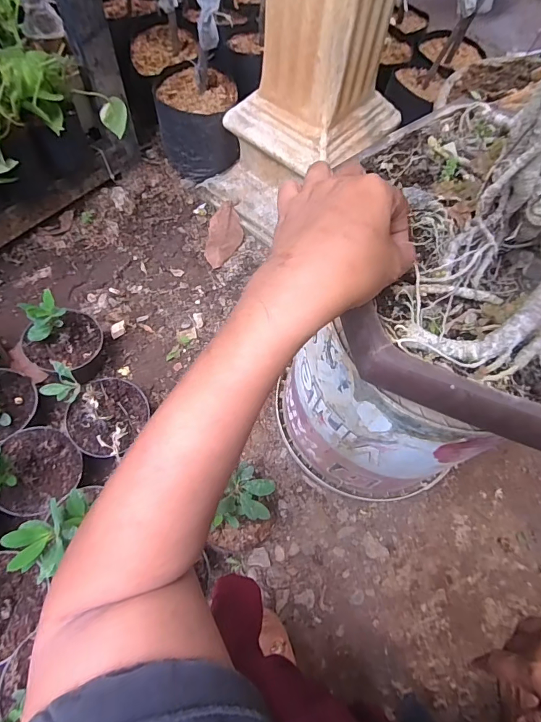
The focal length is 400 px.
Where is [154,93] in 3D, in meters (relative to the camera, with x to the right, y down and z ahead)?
(-0.228, -0.528, 0.793)

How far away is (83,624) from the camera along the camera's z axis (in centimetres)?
22.3

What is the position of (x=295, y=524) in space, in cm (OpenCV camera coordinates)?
(4.0, 26.3, 64.8)

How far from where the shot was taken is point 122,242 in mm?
854

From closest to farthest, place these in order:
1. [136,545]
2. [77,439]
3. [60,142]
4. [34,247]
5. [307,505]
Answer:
[136,545]
[77,439]
[307,505]
[60,142]
[34,247]

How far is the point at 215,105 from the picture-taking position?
2.605ft

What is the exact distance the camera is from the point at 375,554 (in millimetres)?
630

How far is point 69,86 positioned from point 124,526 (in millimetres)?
788

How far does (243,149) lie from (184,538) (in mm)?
800

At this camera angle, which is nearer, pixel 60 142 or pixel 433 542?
pixel 433 542

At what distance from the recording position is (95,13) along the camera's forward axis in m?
0.640

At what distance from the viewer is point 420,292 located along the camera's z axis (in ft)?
0.932

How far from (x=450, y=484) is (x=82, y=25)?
959 mm

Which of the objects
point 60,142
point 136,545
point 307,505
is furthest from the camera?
point 60,142

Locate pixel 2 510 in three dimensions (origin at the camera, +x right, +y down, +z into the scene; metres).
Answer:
(-0.358, 0.199, 0.537)

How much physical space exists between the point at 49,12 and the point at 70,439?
0.694 m

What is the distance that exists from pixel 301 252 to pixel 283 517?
0.537m

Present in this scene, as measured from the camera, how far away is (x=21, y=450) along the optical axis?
58.0 cm

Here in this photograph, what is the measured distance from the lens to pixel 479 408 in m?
0.260

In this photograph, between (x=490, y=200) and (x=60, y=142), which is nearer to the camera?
(x=490, y=200)

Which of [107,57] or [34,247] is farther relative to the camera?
[34,247]

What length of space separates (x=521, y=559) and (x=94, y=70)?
108.0 cm

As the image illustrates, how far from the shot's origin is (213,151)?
846 mm
